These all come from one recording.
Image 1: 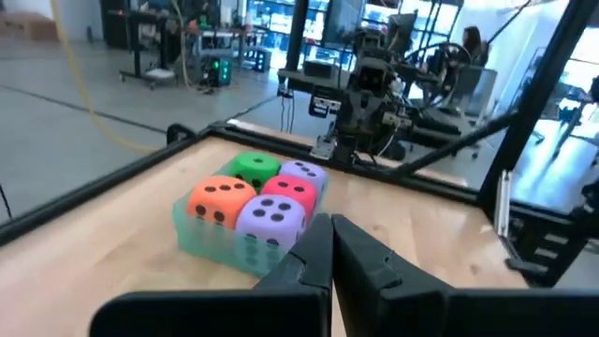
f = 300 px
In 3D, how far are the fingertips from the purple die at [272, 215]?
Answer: ~11.3 inches
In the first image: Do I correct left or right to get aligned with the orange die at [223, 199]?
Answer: left
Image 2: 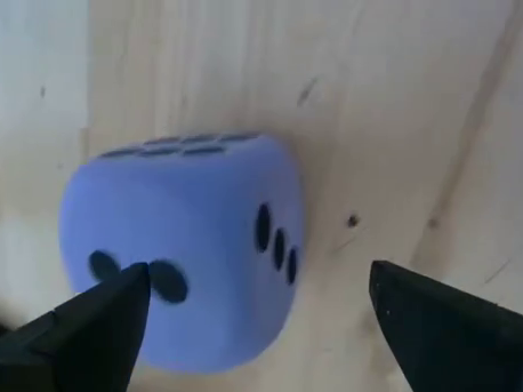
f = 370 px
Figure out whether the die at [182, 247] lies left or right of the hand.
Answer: left
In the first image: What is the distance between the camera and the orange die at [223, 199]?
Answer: ~16.3 inches
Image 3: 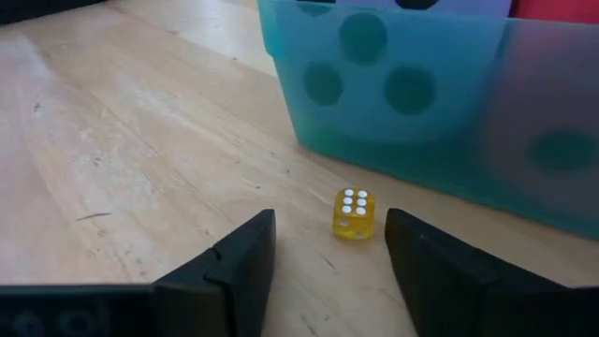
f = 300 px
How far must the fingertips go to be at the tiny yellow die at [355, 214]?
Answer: ~0.5 inches
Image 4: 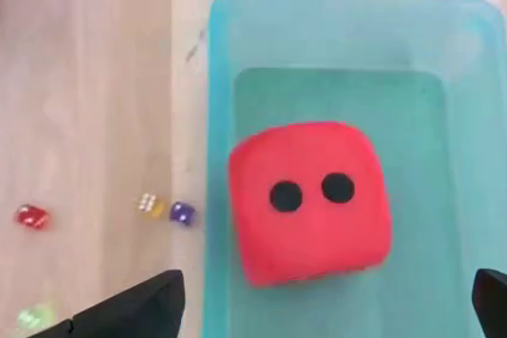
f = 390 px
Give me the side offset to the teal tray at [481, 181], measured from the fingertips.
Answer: right: 5.4 inches
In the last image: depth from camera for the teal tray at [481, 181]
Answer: ~11.7 inches
